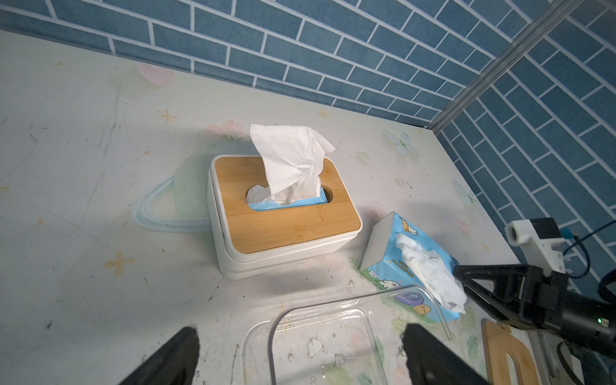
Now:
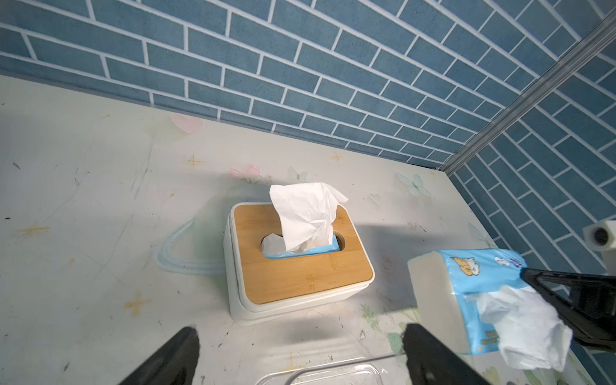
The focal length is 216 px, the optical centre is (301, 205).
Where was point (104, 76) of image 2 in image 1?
[49, 16]
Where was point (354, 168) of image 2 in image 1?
[341, 126]
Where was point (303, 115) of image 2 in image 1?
[286, 66]
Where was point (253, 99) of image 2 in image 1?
[230, 47]
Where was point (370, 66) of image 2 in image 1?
[357, 7]
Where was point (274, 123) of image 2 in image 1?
[255, 77]
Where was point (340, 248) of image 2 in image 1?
[328, 200]
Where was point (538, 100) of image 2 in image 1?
[528, 48]
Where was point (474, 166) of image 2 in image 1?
[461, 122]
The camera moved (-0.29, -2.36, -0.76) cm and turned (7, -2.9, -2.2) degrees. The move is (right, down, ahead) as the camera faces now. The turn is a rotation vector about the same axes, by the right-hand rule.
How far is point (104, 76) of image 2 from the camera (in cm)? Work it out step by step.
Match in image 1: (49, 16)
Lens distortion: small, but non-square pixels can throw off triangulation
Depth by eye ≈ 37.7 cm
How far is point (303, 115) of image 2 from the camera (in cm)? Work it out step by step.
Match in image 1: (286, 66)
Lens distortion: small, but non-square pixels can throw off triangulation
Depth by eye ≈ 50.5 cm
